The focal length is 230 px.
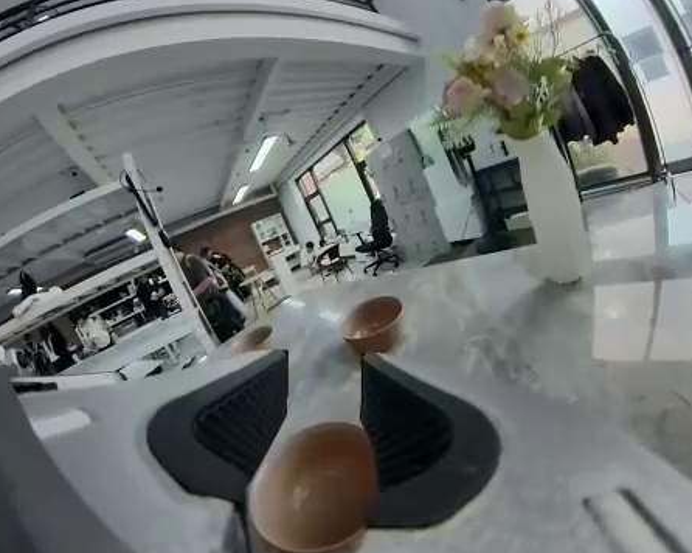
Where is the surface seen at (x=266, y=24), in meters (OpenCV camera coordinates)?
(-0.569, -1.875, 1.097)

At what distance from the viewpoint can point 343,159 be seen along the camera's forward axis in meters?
4.486

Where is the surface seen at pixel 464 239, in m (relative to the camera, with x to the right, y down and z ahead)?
(1.524, -0.432, 2.844)

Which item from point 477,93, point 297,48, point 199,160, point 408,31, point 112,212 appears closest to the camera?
point 477,93

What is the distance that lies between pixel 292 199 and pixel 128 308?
486.9cm

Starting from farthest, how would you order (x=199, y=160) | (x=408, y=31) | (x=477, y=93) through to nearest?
(x=199, y=160), (x=408, y=31), (x=477, y=93)

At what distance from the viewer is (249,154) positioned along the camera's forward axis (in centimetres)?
369.0

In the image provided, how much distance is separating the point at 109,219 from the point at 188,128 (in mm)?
1669

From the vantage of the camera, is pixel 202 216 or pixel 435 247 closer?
pixel 435 247

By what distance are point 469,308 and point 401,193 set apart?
3.165 metres

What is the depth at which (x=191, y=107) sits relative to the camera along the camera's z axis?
1788mm

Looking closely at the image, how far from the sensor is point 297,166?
15.521 ft

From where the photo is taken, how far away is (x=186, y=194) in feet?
13.558

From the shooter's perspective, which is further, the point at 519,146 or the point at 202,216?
the point at 202,216

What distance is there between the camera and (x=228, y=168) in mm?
3796

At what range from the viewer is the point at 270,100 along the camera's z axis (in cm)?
239.0

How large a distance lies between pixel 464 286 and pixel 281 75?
2.895 meters

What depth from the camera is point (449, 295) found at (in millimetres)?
429

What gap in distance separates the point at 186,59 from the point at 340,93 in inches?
105.59

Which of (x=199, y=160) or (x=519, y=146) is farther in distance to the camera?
(x=199, y=160)

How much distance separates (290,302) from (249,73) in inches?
96.26

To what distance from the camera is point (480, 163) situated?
8.281ft

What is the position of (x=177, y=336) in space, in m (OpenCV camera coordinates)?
(-0.867, 0.341, 1.059)
